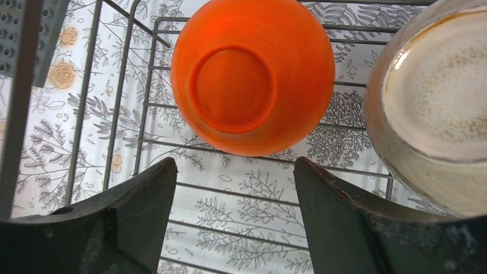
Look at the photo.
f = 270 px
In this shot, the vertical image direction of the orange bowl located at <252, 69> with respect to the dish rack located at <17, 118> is up.
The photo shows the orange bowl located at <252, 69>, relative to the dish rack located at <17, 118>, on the right.
